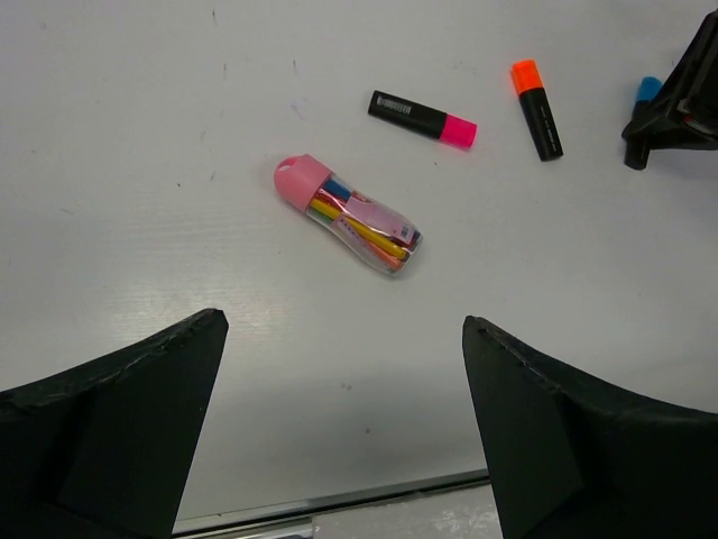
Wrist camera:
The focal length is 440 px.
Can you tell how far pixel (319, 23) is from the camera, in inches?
Around 16.7 in.
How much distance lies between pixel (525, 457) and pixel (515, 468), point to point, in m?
It comes to 0.008 m.
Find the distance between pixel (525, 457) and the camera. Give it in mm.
That's 95 mm.
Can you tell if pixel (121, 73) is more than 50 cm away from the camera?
Nope
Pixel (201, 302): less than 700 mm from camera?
Yep
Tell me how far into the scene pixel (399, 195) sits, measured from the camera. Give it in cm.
It's about 40.9 cm away.
